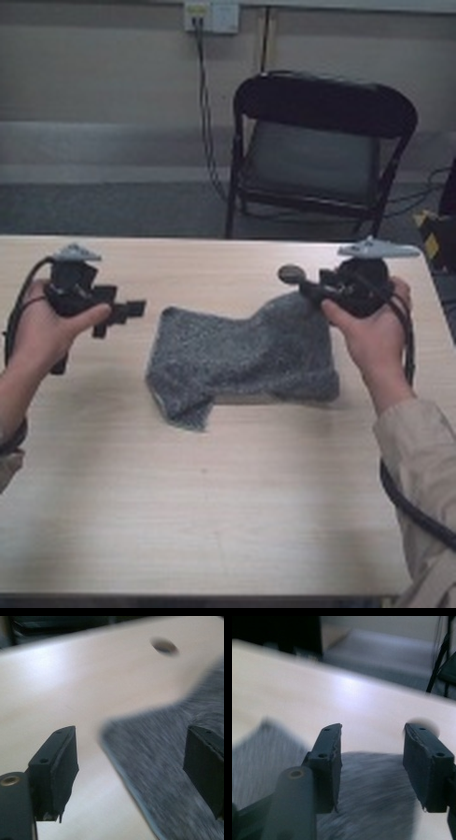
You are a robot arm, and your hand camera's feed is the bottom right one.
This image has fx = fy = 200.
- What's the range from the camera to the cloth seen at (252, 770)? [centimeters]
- 28.3 centimeters
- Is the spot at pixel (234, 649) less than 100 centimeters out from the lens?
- yes
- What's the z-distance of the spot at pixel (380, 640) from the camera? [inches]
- 81.1 inches
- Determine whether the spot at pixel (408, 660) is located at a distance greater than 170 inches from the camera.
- no
